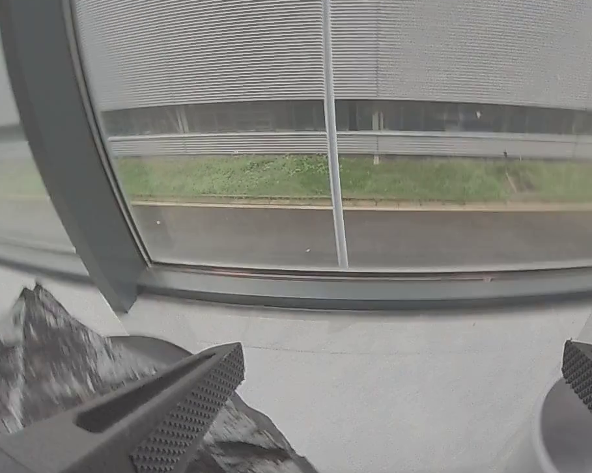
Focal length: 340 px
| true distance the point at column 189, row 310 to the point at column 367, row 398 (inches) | 20.5 |
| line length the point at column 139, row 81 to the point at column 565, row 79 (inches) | 35.5 |
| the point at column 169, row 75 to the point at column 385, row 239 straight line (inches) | 24.2 |
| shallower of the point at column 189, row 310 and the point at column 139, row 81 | point at column 139, row 81 |
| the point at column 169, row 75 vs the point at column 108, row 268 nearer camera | point at column 169, row 75 |
